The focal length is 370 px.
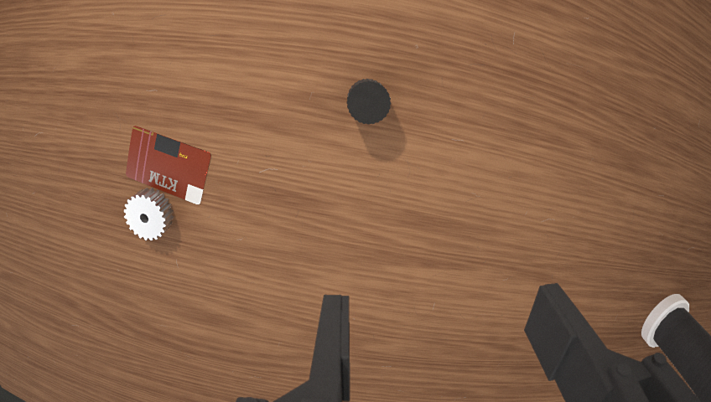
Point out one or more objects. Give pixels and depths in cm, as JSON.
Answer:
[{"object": "card", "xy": [168, 164], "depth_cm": 31.3}, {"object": "cap", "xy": [368, 101], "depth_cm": 26.6}, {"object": "gear", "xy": [148, 213], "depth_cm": 31.2}]

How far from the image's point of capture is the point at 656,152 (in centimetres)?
31.1

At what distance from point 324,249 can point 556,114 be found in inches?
9.96

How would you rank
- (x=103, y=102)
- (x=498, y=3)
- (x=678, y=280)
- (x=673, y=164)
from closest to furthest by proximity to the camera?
(x=498, y=3) → (x=103, y=102) → (x=673, y=164) → (x=678, y=280)

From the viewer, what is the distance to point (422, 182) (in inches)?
12.74

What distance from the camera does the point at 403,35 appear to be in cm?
27.5

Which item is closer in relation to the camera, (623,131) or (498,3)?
(498,3)

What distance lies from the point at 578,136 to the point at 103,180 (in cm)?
47.4

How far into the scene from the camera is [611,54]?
0.899 feet

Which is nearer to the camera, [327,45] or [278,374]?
[327,45]

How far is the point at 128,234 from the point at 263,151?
0.603ft

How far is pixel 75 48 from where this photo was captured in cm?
26.6

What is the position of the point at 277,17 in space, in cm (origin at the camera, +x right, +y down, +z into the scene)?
(-6.3, -14.8, 26.8)

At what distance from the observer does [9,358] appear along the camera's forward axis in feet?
1.48

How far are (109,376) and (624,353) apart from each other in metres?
0.80

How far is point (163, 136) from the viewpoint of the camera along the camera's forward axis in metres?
0.30

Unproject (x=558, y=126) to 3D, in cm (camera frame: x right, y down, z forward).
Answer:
(18.9, -7.0, 30.3)

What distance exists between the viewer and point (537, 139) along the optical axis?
1.011 feet
